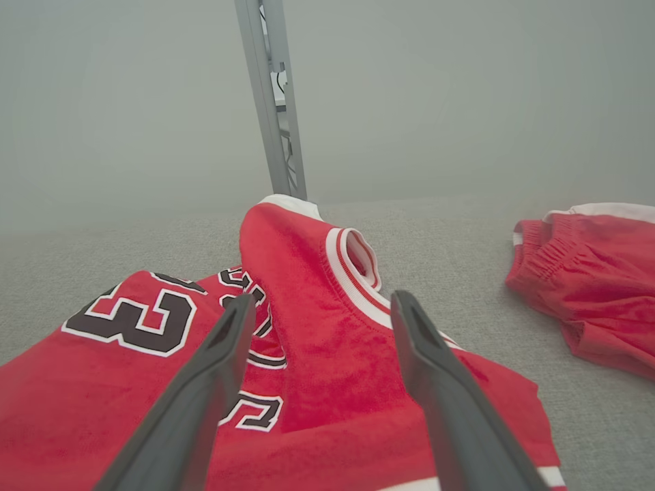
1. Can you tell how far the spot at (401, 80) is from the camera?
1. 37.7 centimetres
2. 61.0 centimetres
2. 61.0 centimetres
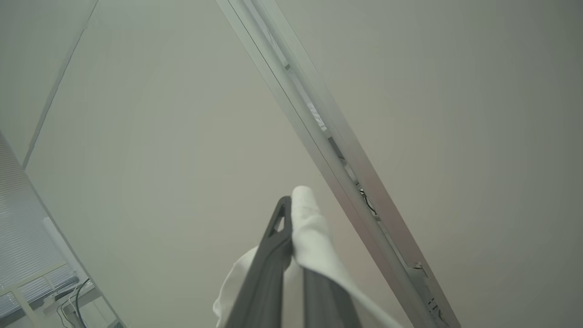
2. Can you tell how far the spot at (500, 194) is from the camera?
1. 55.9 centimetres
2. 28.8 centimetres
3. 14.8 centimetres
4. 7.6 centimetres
2. 28.8 centimetres
